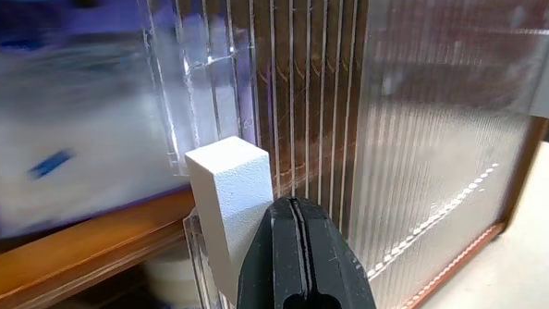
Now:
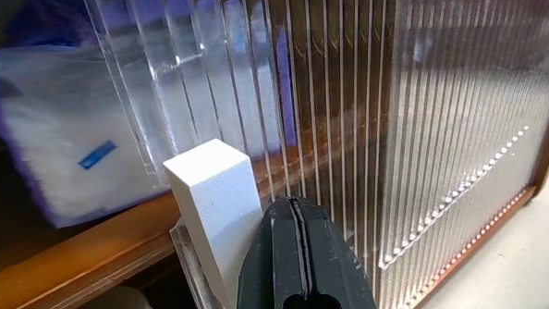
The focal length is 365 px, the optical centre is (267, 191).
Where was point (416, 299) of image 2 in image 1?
out of view
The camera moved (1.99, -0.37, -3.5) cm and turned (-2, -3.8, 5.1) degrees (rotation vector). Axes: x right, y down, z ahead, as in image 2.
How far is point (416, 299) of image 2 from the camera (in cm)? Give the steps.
In image 1: out of view, so can't triangulate
Estimated depth ≈ 26.0 cm
